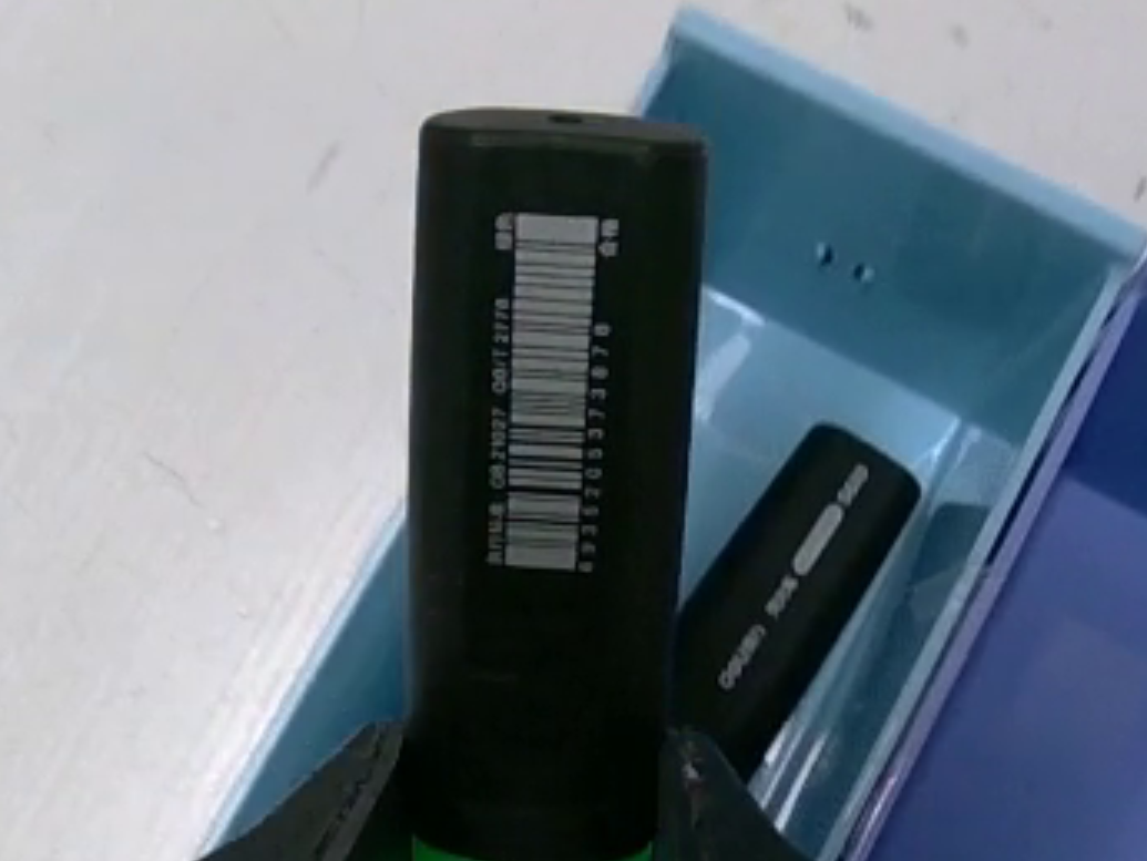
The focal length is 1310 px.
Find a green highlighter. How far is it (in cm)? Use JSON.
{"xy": [560, 221], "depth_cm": 11.8}
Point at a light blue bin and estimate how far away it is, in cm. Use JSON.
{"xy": [909, 294], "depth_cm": 21.9}
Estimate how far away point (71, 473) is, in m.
0.253
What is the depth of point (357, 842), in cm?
11.4
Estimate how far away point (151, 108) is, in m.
0.266
